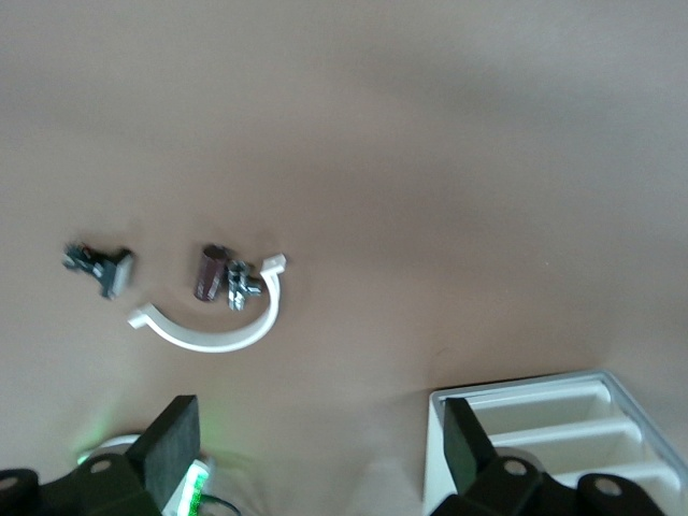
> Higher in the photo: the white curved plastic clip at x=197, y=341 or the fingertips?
In the photo, the white curved plastic clip at x=197, y=341 appears higher than the fingertips.
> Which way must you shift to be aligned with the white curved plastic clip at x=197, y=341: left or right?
Pretty sure it's left.
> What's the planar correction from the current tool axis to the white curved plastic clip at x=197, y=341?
Go 17.7 centimeters to the left and 6.6 centimeters down.
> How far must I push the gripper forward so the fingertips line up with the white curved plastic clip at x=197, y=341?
34.7 centimeters ahead.
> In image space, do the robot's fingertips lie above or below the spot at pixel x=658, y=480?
The robot's fingertips appear above the spot at pixel x=658, y=480 in the image.
